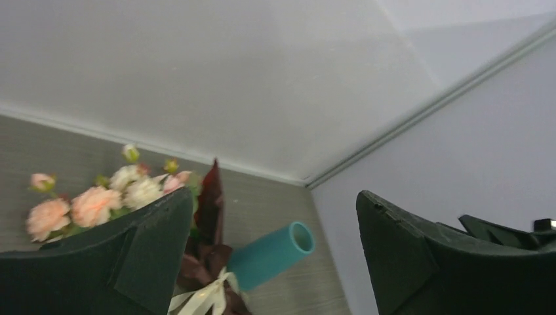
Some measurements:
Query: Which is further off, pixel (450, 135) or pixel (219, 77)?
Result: Pixel (450, 135).
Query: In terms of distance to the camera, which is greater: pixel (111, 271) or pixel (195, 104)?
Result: Pixel (195, 104).
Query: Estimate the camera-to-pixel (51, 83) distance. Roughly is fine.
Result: 52 centimeters.
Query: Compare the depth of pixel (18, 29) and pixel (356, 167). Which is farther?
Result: Pixel (356, 167).
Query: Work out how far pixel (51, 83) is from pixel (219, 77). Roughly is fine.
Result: 31 centimeters.
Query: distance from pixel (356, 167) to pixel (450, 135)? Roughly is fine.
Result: 32 centimeters.
